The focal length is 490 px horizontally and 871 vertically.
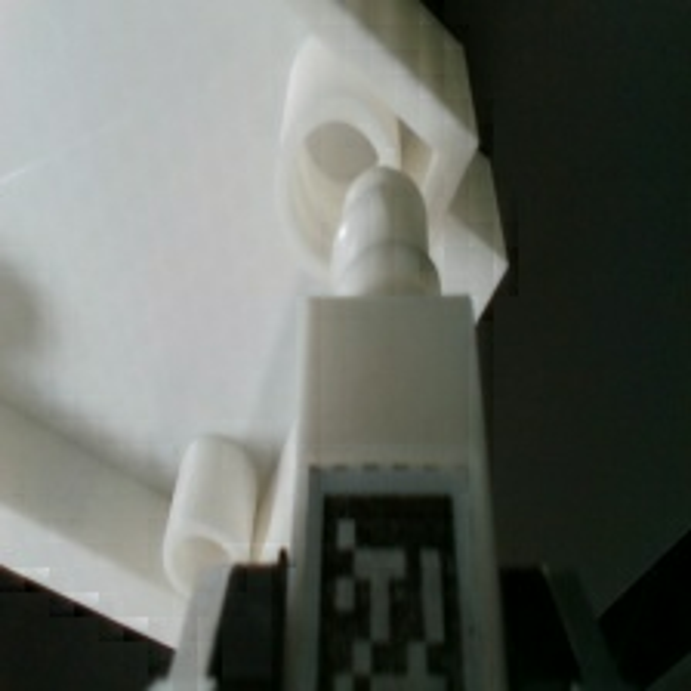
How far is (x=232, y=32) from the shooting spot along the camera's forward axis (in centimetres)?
13.6

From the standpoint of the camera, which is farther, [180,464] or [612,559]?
[612,559]

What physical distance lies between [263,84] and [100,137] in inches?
2.08

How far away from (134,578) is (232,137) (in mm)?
116

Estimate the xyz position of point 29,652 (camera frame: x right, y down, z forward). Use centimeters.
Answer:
(-19.3, 10.6, 29.2)

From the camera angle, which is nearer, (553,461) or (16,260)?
(16,260)

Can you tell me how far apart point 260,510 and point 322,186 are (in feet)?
0.316

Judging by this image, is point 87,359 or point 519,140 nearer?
point 519,140

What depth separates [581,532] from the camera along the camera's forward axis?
0.743ft

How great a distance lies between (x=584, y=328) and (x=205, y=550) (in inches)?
6.23

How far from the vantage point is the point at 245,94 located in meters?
0.143

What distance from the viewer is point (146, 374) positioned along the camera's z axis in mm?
190

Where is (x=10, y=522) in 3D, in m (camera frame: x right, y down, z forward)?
(-0.132, 0.040, 0.189)

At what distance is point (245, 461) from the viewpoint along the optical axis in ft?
0.666

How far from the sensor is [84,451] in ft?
0.681

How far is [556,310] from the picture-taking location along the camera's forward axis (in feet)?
0.577

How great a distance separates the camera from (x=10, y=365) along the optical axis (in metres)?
0.190

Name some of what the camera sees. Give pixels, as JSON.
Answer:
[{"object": "held leg", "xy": [387, 402]}]
